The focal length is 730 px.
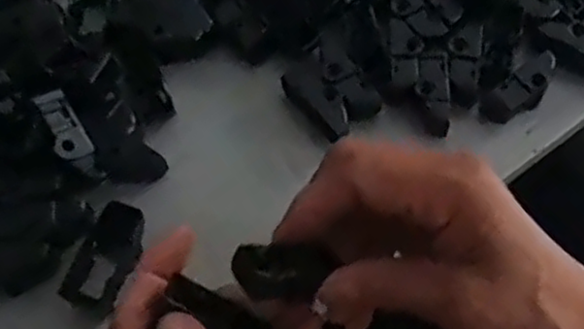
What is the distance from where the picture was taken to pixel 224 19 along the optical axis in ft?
1.30

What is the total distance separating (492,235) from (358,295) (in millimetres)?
58

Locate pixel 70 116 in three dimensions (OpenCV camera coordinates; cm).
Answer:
(-10.6, -2.3, 36.0)

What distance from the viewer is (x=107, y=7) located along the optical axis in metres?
0.41

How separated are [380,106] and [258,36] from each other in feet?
0.25

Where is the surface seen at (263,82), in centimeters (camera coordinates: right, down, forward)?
(-1.5, -4.3, 38.6)

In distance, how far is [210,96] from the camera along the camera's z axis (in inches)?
15.33

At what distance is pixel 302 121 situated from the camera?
1.228 feet

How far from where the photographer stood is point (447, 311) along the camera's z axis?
0.26 metres

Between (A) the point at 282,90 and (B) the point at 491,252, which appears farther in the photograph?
(A) the point at 282,90

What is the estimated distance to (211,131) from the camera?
38.4 centimetres

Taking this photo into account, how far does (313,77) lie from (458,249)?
15.2cm

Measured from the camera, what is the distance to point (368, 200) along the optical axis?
262 mm

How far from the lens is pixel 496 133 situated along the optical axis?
371mm

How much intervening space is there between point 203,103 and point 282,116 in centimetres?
4.4

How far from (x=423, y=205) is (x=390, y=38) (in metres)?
0.15

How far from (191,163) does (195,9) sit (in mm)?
87

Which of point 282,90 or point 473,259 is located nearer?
point 473,259

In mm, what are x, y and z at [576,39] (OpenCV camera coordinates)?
(151, -67, 376)

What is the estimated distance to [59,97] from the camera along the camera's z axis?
36.1cm
